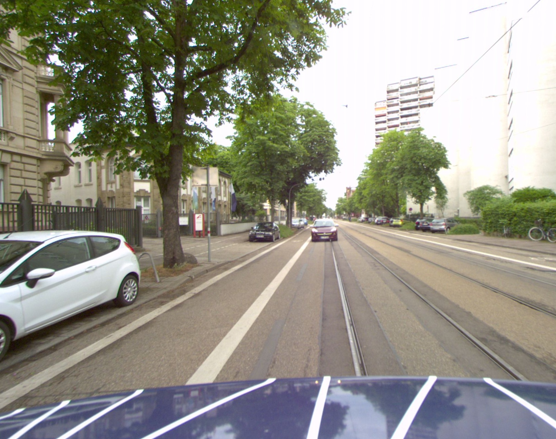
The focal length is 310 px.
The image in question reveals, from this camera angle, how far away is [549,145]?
24192mm

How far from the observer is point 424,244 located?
16.0 m

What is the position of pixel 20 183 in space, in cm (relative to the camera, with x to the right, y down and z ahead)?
(-1178, -170, 1696)

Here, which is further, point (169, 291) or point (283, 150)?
point (283, 150)

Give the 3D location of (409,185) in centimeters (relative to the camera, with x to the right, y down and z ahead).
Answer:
(1536, -388, 3402)

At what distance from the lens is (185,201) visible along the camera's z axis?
34.9 metres

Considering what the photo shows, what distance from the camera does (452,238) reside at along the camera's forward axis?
20123 millimetres

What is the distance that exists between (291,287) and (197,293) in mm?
2199

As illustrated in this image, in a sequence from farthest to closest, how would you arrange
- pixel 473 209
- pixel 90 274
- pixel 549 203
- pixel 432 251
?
pixel 473 209
pixel 549 203
pixel 432 251
pixel 90 274

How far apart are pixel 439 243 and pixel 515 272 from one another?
9354mm

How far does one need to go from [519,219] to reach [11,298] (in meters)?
21.2

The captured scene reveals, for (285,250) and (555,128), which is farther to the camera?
(555,128)

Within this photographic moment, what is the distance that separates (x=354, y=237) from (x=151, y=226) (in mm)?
16278

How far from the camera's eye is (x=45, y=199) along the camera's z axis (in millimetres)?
19479

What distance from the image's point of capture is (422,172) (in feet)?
110

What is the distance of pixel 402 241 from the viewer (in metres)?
18.1

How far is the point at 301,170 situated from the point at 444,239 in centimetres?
2030

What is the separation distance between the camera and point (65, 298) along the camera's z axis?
5.03 metres

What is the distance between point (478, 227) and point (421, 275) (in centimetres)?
2132

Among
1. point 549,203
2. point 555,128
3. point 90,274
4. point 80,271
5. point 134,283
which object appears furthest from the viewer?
point 555,128

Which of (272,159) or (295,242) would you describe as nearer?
(295,242)

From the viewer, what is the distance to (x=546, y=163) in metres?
24.3

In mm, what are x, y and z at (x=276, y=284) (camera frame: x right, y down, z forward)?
(66, 1646, 8006)
